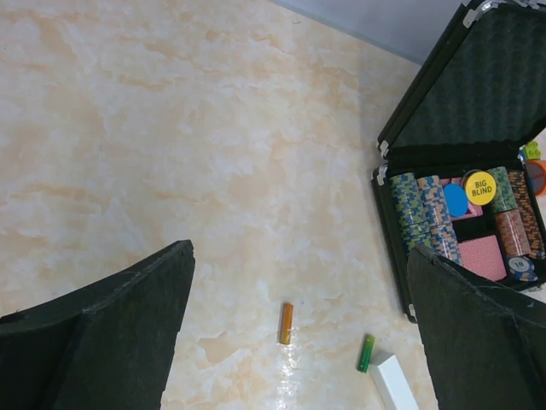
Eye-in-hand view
<question>What's the range from the camera to pixel (250, 339) in cm? A rough figure will do. Spell it out.</question>
<answer>Forty centimetres.</answer>
<question>Camera distance of the tabletop at (100, 128) in cm? A rough figure will do. Spell it out.</question>
<answer>Forty centimetres.</answer>
<question>Which one is deeper in the image, pixel (543, 215) or pixel (194, 252)?</question>
<answer>Pixel (543, 215).</answer>
